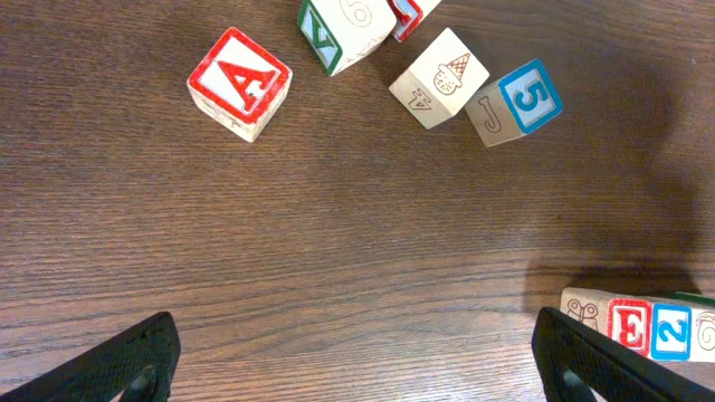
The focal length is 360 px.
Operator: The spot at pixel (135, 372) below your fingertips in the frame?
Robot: Yes.
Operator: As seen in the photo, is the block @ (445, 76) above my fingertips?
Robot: Yes.
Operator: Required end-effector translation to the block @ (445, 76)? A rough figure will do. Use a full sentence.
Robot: For the tool tip to get to the block @ (445, 76), move it 0.04 metres right, 0.05 metres up and 0.10 metres forward.
